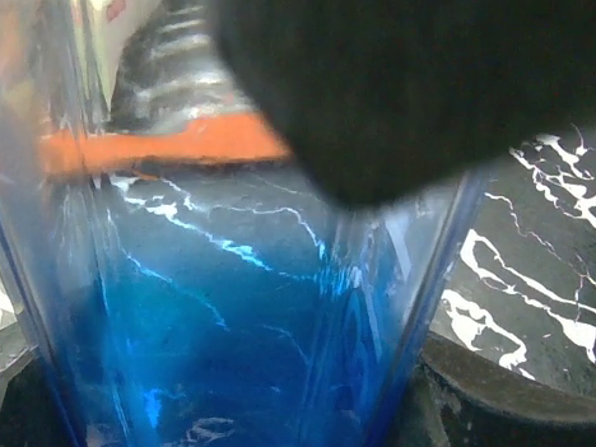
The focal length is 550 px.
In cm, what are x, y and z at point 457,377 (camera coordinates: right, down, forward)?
(2.4, 2.4, 8.7)

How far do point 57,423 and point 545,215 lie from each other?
30.3 cm

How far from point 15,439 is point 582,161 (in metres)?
0.352

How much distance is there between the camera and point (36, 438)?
0.090 m

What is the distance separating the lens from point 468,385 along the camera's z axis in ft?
0.273

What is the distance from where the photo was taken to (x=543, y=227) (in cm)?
33.2

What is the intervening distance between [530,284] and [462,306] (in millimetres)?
41

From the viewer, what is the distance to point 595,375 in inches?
12.05

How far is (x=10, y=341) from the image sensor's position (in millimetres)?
94

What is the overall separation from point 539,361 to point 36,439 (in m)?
0.277

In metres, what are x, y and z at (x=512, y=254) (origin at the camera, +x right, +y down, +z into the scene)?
(0.119, 0.017, 0.324)

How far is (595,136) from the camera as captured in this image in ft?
1.174

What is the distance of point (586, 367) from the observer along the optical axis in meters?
0.307

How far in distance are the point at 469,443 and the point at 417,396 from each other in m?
0.018

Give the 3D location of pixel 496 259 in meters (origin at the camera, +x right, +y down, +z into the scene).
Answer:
(0.109, 0.020, 0.321)

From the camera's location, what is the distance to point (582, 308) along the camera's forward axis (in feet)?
1.044

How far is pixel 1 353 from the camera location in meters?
0.089
